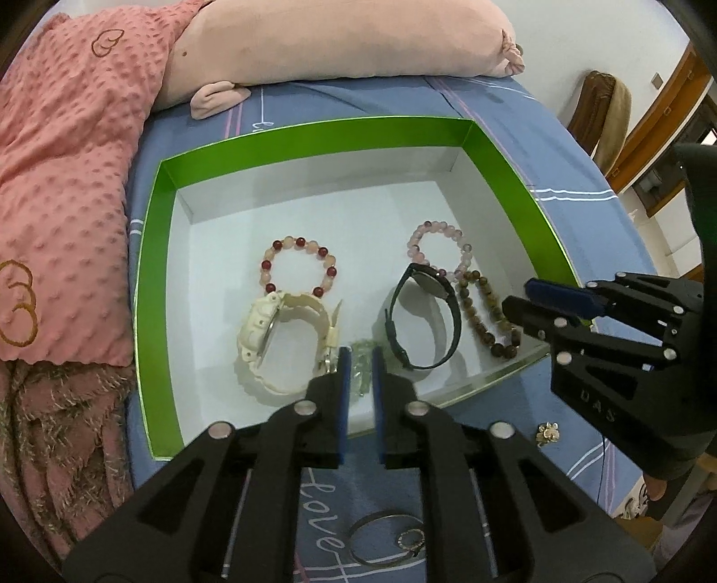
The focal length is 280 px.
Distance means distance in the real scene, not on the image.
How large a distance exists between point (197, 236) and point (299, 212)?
94 mm

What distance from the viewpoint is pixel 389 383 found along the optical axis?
0.09m

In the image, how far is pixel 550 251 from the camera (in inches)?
6.43

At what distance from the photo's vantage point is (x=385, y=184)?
0.814 ft

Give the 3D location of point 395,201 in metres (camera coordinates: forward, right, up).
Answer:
(0.242, 0.034, 0.077)

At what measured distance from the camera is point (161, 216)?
15.6 centimetres

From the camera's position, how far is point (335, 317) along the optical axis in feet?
0.61

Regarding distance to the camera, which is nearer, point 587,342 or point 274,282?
point 587,342

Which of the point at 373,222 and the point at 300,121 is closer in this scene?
the point at 373,222

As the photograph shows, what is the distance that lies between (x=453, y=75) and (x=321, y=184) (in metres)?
0.37

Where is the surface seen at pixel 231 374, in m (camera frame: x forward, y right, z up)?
(0.172, -0.089, -0.062)

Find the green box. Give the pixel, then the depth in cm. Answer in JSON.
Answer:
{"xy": [314, 135], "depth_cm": 18.6}

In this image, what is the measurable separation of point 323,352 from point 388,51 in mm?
390

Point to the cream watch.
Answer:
[274,337]

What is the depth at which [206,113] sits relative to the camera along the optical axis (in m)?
0.27

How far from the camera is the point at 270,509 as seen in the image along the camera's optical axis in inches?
1.54

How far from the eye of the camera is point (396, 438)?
0.07m

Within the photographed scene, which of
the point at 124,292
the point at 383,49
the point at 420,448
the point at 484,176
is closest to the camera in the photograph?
the point at 420,448

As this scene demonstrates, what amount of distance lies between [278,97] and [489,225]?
1.025 feet
